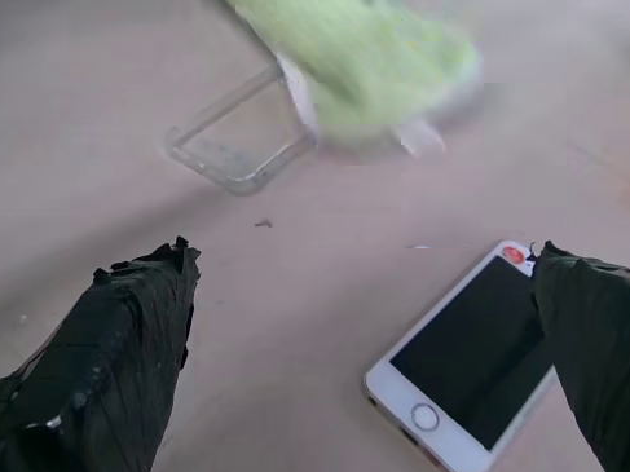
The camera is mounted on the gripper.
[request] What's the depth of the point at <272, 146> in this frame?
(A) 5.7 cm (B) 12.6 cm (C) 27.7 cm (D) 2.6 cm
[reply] (C)
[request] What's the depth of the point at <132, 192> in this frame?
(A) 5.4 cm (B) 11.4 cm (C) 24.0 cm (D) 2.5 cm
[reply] (C)
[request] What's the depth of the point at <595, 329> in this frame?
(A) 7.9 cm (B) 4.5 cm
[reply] (A)
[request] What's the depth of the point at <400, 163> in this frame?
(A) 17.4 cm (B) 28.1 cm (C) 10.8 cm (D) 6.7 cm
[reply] (B)
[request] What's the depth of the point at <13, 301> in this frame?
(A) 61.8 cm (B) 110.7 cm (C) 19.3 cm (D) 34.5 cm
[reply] (C)
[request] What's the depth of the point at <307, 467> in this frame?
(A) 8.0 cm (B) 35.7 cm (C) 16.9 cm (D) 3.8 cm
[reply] (C)
